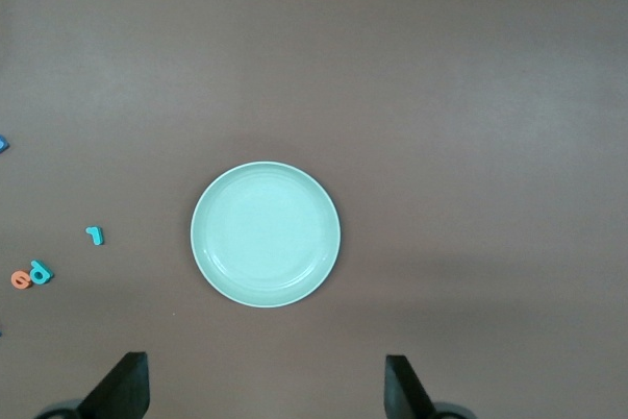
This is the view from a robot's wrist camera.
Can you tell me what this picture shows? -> An empty light turquoise plate sits on a plain grey-brown surface, with a few small colourful pieces shaped like letters or numbers to the left and two dark gripper fingers at the bottom edge.
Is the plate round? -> Yes, it is.
Is the green plate near (x=266, y=233) beyond where the jaws end up after a 0.3 m advance along their pointing direction? -> Yes.
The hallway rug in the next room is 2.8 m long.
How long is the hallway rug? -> The hallway rug is 2.8 m long.
gripper has to go right for the green plate near (x=266, y=233)? -> No.
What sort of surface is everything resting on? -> Everything is resting on a plain, smooth grey-brown surface.
